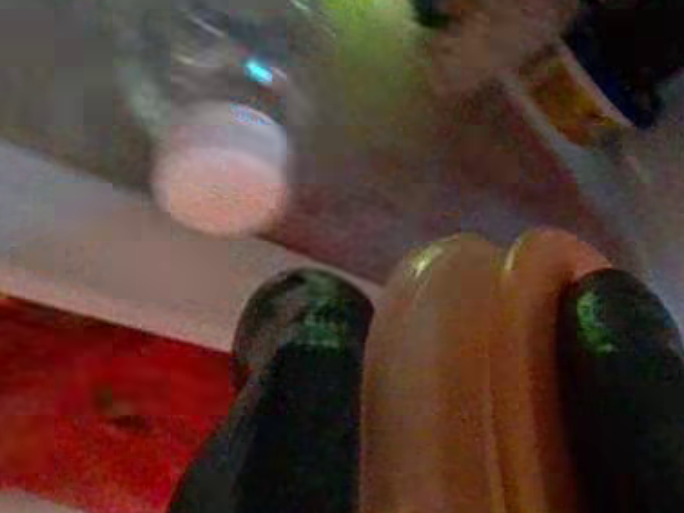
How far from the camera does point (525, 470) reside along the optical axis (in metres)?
0.07

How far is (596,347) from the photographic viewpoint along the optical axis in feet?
0.24

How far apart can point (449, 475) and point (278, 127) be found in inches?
4.95

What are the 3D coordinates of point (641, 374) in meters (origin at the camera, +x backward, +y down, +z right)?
(-0.067, 0.011, 0.028)

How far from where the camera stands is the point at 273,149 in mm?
176

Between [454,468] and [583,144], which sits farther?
[583,144]

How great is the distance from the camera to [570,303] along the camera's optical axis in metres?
0.08

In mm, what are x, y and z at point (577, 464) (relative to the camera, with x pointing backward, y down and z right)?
(-70, 20, 23)

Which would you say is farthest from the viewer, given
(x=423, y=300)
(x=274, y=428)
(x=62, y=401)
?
(x=62, y=401)

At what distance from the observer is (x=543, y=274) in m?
0.09

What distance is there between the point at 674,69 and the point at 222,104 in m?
0.35

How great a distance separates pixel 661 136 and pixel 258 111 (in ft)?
1.18

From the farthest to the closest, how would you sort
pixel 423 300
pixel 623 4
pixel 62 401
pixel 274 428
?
pixel 623 4 > pixel 62 401 > pixel 423 300 > pixel 274 428

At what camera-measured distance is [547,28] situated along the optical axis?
0.37 metres

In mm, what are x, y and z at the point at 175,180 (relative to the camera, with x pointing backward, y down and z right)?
(-167, -17, -37)

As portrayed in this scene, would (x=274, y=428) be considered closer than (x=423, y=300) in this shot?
Yes

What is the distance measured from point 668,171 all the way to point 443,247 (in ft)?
1.34

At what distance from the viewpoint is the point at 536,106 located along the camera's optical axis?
1.453 feet

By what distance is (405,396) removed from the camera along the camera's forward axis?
0.07 meters

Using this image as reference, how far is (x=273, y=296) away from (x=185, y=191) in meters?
0.08

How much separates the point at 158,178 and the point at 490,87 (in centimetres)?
28.3

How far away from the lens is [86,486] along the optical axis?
1.184ft

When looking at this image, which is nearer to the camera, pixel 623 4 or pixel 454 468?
pixel 454 468
